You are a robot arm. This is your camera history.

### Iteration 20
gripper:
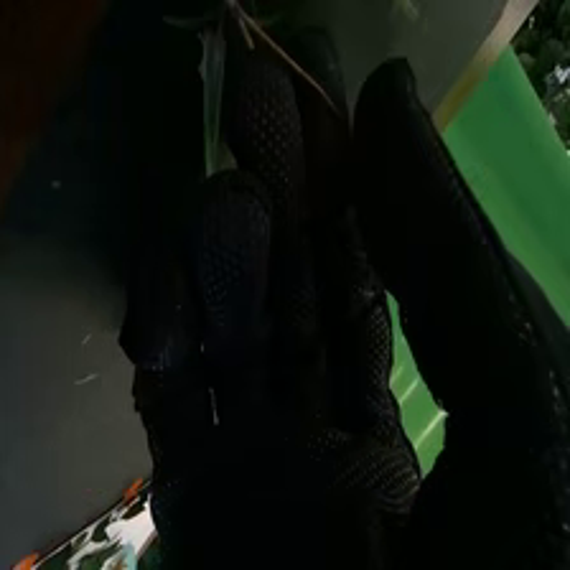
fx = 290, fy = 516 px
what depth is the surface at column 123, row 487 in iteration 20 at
0.23 m

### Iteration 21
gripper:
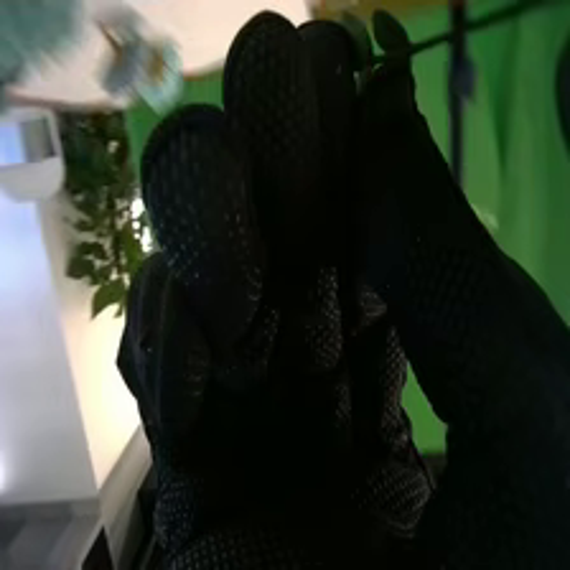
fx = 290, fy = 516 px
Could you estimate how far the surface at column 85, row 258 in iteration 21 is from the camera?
2.79 m
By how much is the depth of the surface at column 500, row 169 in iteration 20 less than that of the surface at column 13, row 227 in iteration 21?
1.10 m
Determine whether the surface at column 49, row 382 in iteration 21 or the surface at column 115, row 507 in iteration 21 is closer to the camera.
The surface at column 49, row 382 in iteration 21
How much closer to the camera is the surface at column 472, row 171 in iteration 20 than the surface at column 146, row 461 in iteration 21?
2.38 m
